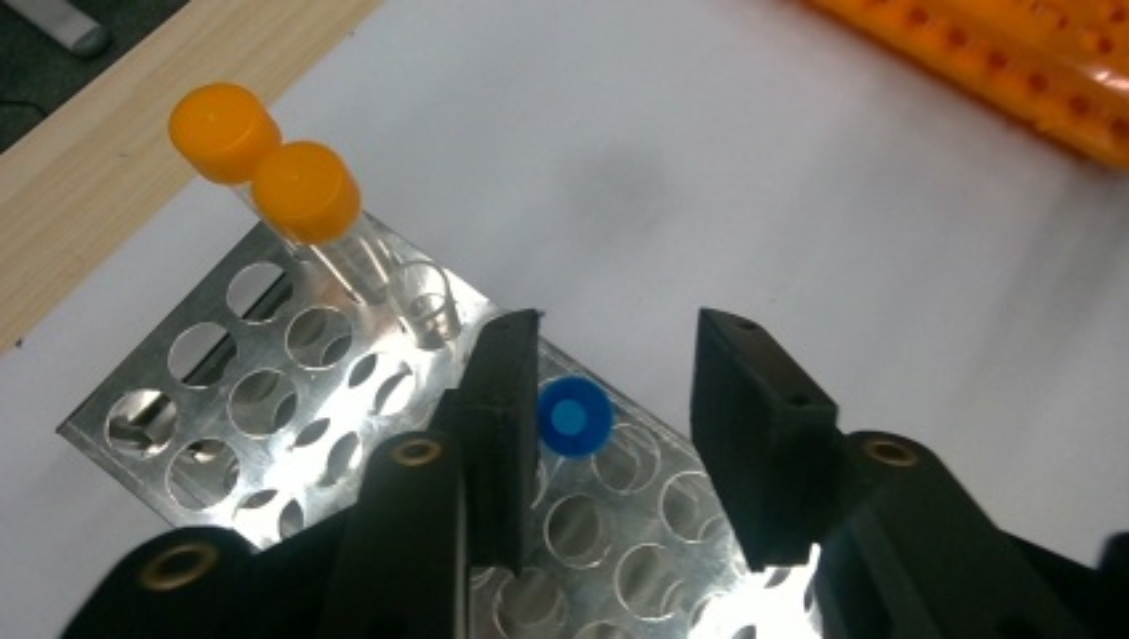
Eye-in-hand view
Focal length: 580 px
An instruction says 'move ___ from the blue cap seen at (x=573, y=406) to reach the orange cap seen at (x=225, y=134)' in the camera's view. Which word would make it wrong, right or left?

right

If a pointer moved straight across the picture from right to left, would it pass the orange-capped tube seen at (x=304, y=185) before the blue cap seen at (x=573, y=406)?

no

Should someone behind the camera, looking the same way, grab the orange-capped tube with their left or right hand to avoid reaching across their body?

left

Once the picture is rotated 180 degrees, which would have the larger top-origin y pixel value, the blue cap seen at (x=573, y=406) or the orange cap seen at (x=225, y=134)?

the orange cap

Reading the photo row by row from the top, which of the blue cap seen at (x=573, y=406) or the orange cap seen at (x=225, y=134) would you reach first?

the orange cap

